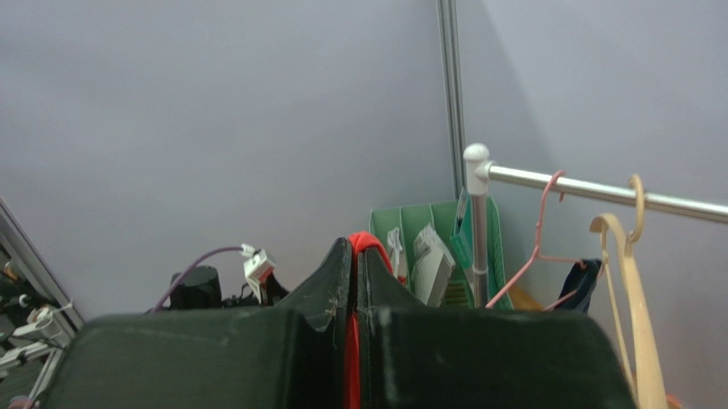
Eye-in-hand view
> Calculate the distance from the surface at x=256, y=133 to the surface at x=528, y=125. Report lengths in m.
0.655 m.
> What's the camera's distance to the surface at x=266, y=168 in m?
0.985 m.
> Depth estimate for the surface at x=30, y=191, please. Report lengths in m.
0.897 m.
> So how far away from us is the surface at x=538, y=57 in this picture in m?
0.735 m.
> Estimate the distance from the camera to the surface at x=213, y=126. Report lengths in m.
0.916 m.
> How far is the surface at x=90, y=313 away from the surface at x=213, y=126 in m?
0.687 m.
